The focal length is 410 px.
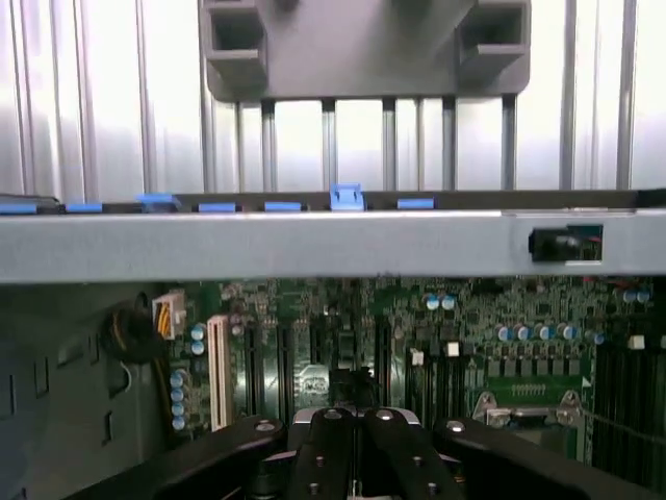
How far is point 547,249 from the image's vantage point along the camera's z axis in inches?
4.16

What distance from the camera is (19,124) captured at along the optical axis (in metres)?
0.260

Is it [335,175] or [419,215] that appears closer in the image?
[419,215]

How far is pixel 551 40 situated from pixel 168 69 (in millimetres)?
251

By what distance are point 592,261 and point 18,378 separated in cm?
18.9

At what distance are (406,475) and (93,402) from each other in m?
0.171

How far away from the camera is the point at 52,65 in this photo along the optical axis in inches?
10.23

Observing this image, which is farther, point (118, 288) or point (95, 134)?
point (95, 134)

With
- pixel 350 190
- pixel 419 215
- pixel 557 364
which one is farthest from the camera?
pixel 557 364

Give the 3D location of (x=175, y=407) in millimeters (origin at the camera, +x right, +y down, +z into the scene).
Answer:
(-98, 95, 253)

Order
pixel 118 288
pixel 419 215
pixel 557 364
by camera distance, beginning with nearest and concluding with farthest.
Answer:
pixel 419 215 < pixel 118 288 < pixel 557 364

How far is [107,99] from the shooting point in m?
0.263

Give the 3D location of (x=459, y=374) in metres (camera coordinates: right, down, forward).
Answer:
(0.081, 0.076, 0.259)

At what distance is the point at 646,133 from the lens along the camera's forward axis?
0.889 feet

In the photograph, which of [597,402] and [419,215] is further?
[597,402]

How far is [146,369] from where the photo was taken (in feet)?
0.796

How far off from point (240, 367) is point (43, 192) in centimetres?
17.1

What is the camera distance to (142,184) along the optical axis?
0.267m

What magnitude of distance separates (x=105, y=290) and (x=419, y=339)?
17.9 centimetres

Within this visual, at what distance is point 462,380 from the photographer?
0.259 metres

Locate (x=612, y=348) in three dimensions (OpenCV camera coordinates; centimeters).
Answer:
(17.9, 6.0, 25.8)

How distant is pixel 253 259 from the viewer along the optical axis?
10.5 centimetres

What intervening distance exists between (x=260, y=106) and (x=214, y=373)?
172 millimetres
